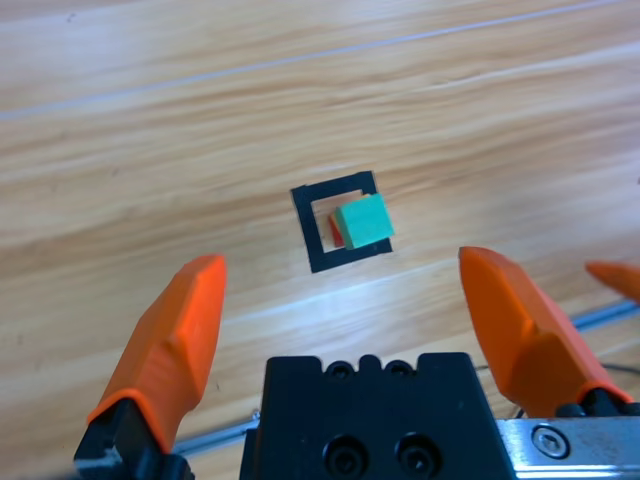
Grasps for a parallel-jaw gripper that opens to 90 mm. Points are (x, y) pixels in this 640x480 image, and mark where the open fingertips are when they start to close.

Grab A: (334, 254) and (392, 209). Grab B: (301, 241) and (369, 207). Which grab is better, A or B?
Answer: A

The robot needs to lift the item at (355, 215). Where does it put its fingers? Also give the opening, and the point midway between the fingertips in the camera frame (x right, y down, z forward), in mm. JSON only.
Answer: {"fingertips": [[357, 191], [360, 257]], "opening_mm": 70, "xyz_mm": [43, -20, 420]}

